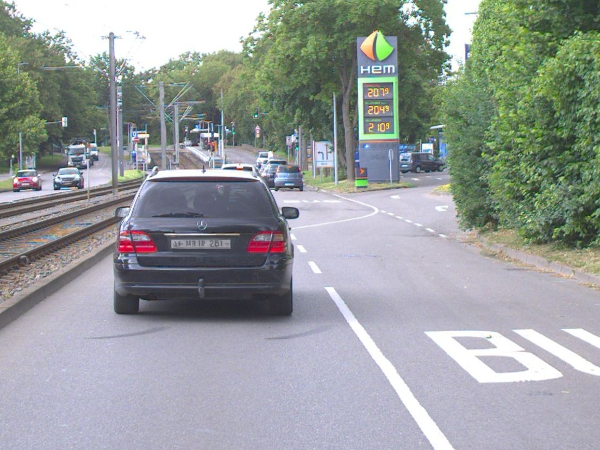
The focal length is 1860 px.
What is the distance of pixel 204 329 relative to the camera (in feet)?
57.0

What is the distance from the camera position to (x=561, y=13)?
1115 inches

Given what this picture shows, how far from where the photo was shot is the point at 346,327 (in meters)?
17.8

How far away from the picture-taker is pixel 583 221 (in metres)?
27.4

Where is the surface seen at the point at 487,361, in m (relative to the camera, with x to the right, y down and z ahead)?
(1.48, 1.06, 14.74)

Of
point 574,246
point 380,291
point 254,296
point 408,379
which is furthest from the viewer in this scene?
point 574,246

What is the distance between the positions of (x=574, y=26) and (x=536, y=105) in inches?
52.1

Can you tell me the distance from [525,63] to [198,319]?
1299cm

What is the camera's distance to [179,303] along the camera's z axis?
17354mm

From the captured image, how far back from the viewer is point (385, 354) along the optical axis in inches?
599

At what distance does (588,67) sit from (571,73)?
26cm

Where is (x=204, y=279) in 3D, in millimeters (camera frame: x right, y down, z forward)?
(-878, 502, 17156)

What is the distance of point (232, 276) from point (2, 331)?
7.64 feet

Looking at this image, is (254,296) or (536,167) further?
(536,167)

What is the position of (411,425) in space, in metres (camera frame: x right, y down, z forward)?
(0.66, 1.17, 11.02)

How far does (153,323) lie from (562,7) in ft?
45.0

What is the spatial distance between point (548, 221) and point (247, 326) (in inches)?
491

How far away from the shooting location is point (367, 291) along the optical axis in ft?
74.3

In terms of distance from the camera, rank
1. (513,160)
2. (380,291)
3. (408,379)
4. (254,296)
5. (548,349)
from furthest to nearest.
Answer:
(513,160), (380,291), (254,296), (548,349), (408,379)

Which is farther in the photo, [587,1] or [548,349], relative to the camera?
[587,1]

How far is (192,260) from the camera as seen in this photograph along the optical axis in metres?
17.1

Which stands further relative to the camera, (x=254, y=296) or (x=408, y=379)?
(x=254, y=296)

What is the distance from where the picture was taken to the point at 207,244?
56.4 ft
